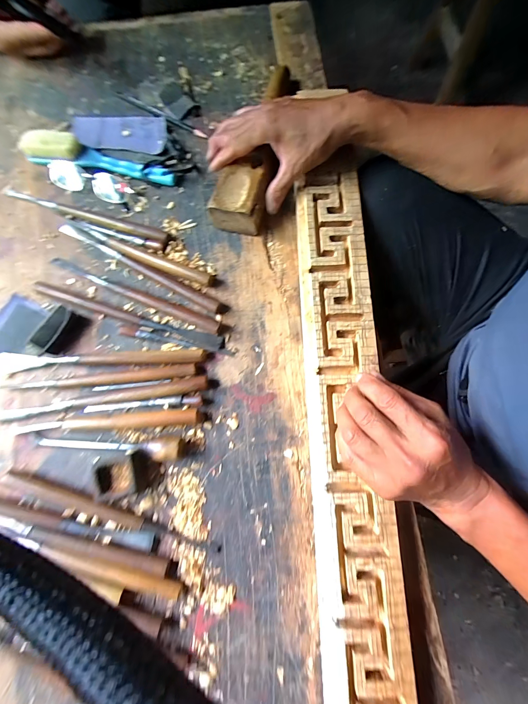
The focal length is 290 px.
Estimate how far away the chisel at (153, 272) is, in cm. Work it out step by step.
Edge pixels: (65, 224), (227, 311)
Real size across the view ≈ 24.7 cm
Apparent size = √((227 − 65)² + (311 − 224)²) = 184 px
Depth = focal length × real size / apparent size = 290 × 24.7 / 184 = 38.9 cm
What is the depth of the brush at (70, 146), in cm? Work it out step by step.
Edge pixels: (17, 146), (173, 173)
Real size across the view ≈ 22.8 cm
Apparent size = √((173 − 17)² + (173 − 146)²) = 158 px
Depth = focal length × real size / apparent size = 290 × 22.8 / 158 = 41.8 cm
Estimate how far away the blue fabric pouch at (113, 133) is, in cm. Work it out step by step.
Edge pixels: (72, 130), (167, 137)
Real size across the view ≈ 14.7 cm
Apparent size = √((167 − 72)² + (137 − 130)²) = 95 px
Depth = focal length × real size / apparent size = 290 × 14.7 / 95 = 44.9 cm
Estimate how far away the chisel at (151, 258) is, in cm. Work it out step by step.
Edge pixels: (102, 240), (214, 281)
Real size across the view ≈ 16.2 cm
Apparent size = √((214 − 102)² + (281 − 240)²) = 119 px
Depth = focal length × real size / apparent size = 290 × 16.2 / 119 = 39.5 cm
